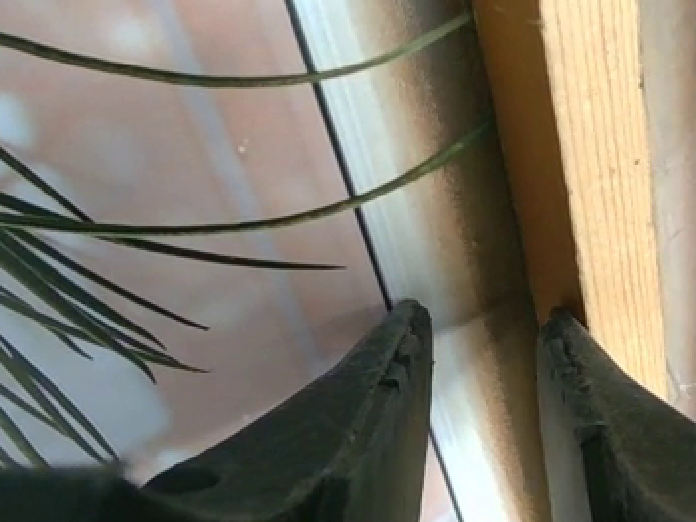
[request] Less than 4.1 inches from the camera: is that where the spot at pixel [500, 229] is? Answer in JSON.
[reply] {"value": false}
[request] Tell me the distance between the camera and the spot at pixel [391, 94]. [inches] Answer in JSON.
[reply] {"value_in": 4.9}
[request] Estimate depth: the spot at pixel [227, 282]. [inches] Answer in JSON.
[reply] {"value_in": 5.2}
